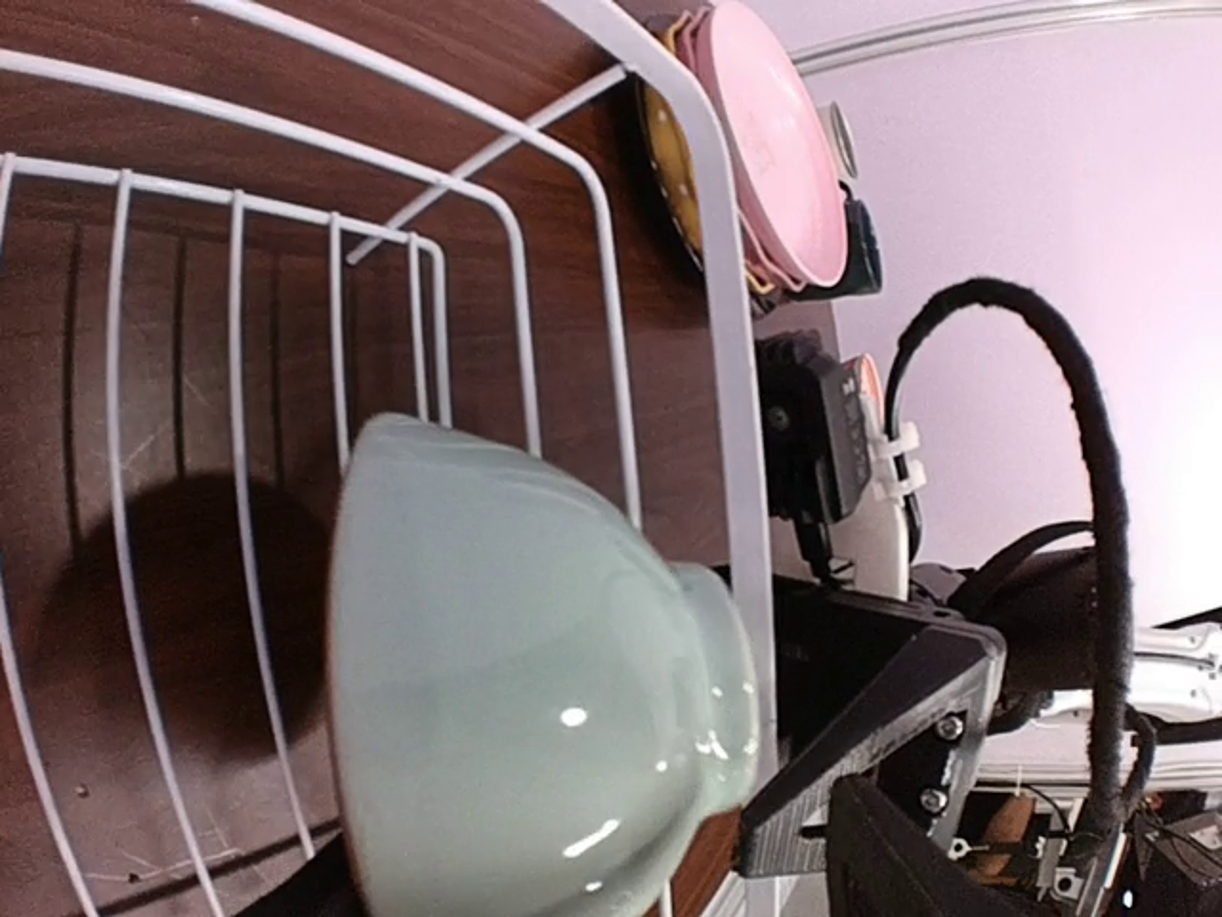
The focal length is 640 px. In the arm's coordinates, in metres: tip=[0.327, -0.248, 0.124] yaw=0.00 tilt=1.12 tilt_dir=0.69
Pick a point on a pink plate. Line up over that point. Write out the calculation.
Pink plate: at (791, 201)
Spot straight below the gripper: (280, 705)
Error right in the image ≈ 0.287 m
Error up in the image ≈ 0.303 m
Image right, in the arm's axes = (cos(yaw), sin(yaw)) = (cos(0.00), sin(0.00)) = (1.000, 0.000)
Image up, in the arm's axes = (-sin(yaw), cos(yaw)) = (0.000, 1.000)
Move = error right × image right + error up × image up = 0.287 × (1.000, 0.000) + 0.303 × (0.000, 1.000) = (0.287, 0.303) m
Target = tip + move = (0.327, -0.248) + (0.287, 0.303) = (0.614, 0.055) m
Distance to move = √(0.287² + 0.303²) = 0.417 m
Lined up before the move (within 0.02 m)? 0.417 ≥ 0.02, so no
